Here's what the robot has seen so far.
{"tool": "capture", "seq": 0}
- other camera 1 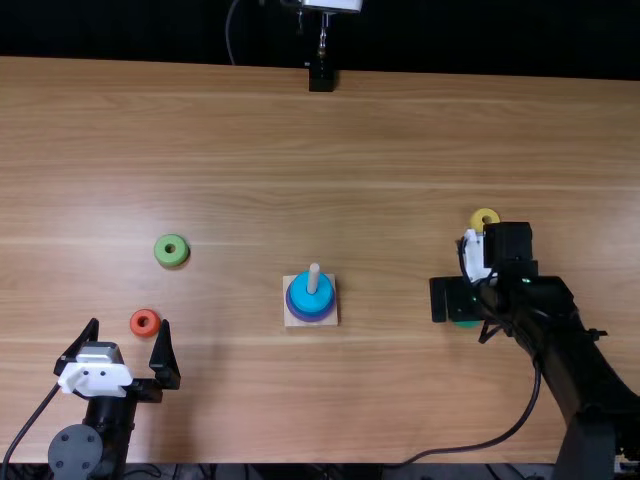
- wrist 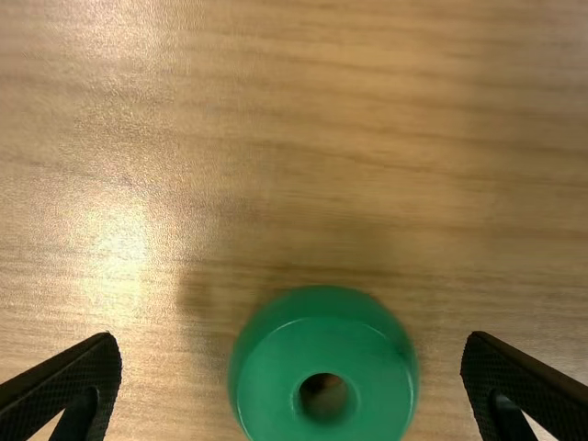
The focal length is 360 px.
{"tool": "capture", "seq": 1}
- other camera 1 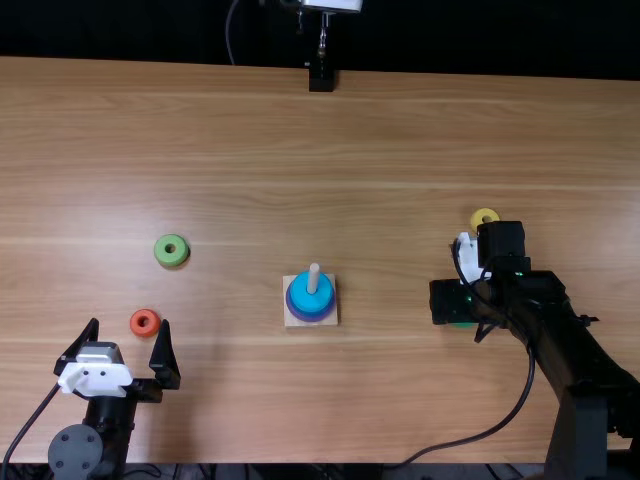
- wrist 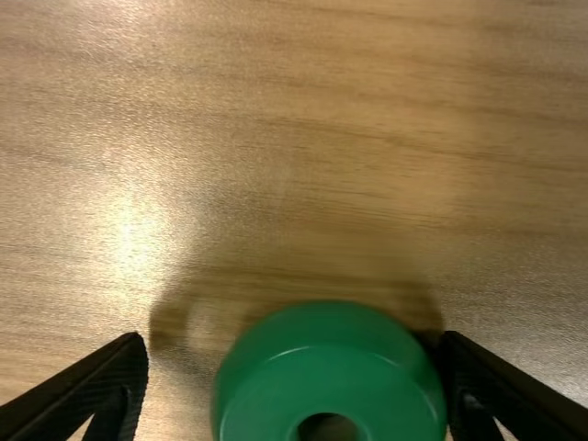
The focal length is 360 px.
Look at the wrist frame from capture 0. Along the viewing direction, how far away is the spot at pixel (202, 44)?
Depth: 10.7 centimeters.
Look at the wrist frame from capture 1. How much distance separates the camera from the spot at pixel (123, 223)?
9.4 centimeters from the camera.
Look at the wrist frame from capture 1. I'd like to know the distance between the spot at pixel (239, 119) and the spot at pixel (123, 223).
4.1 centimeters
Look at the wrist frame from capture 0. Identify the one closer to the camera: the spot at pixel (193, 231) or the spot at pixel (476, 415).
The spot at pixel (476, 415) is closest.
